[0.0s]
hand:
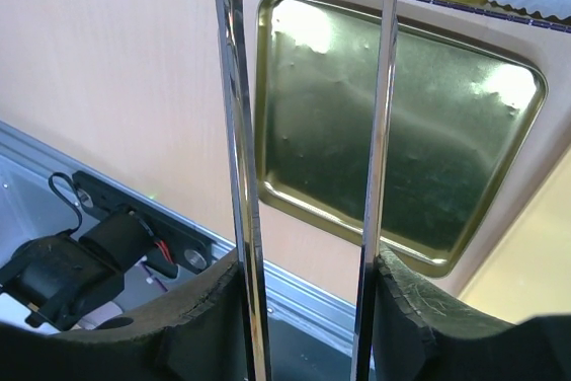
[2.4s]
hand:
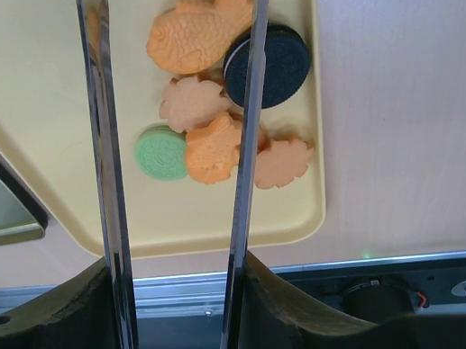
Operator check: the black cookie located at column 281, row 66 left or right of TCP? right
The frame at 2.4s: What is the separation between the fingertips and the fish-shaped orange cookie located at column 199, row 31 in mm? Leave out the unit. 113
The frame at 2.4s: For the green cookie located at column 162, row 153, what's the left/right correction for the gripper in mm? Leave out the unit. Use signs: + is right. -15
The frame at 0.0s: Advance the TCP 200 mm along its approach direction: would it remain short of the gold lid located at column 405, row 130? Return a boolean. False
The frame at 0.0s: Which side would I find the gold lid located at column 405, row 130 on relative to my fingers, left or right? right
